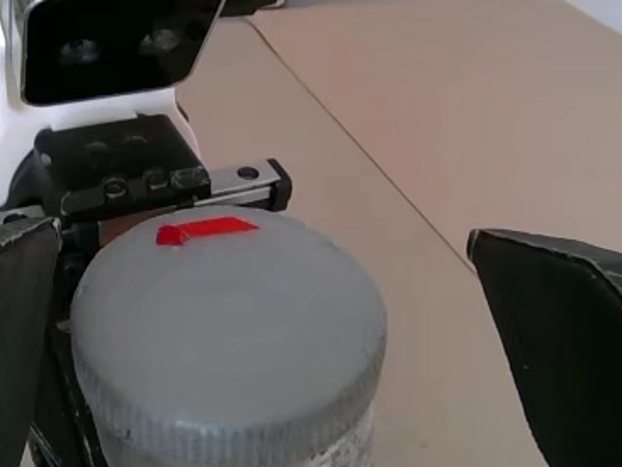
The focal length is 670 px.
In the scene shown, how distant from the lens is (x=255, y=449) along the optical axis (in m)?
0.084

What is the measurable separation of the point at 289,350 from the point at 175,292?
20 mm

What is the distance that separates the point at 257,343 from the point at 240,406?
0.035ft

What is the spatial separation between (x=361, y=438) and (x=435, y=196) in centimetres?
39.5

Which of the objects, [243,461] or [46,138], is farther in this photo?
[46,138]

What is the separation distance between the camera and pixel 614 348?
0.078m

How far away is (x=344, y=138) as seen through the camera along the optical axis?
526 mm

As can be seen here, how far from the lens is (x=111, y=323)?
0.309 feet

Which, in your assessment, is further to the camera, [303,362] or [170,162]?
[170,162]

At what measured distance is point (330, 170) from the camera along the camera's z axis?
0.490 meters

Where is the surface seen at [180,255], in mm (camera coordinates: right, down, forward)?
(-21, 4, 109)

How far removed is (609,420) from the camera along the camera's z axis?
80mm

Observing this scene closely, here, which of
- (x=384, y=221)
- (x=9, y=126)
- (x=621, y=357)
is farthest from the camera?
(x=384, y=221)

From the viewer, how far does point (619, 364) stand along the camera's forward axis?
0.077m

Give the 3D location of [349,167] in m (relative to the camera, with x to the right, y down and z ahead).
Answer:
(0.027, -0.049, 0.497)

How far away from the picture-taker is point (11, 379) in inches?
3.03

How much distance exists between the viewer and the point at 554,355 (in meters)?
0.089

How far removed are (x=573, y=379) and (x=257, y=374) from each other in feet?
0.124

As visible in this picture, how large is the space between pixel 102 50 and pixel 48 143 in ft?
0.103

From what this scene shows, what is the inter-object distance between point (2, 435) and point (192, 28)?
3.57 inches

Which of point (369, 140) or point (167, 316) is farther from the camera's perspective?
point (369, 140)

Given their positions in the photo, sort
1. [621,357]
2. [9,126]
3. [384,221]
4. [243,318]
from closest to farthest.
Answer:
[621,357]
[243,318]
[9,126]
[384,221]

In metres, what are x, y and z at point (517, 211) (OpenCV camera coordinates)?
(0.140, -0.016, 0.483)
